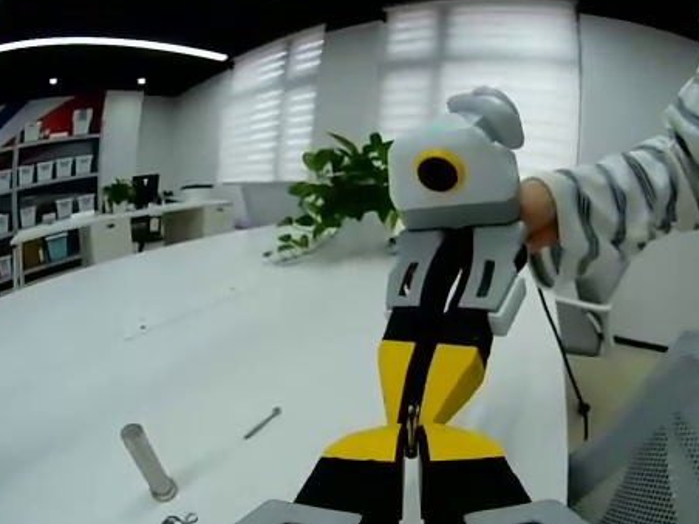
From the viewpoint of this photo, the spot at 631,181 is 21.0 cm away.
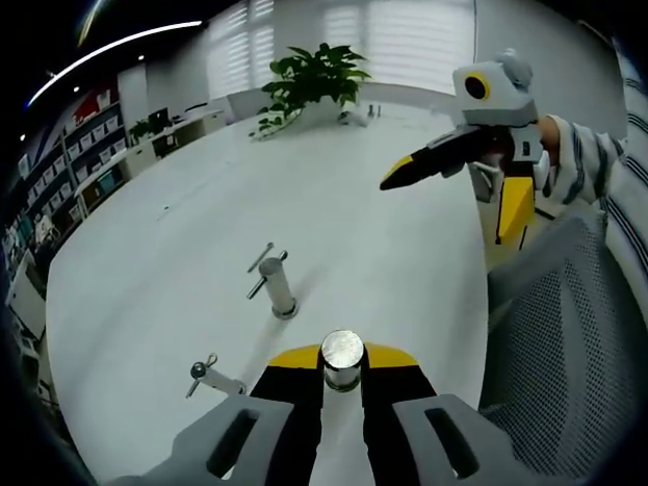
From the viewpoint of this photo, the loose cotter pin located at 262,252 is 27.5 cm away.
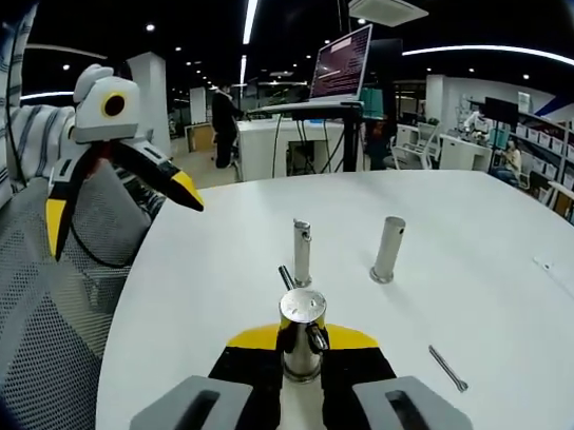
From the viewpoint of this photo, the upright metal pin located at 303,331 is 9.1 cm away.
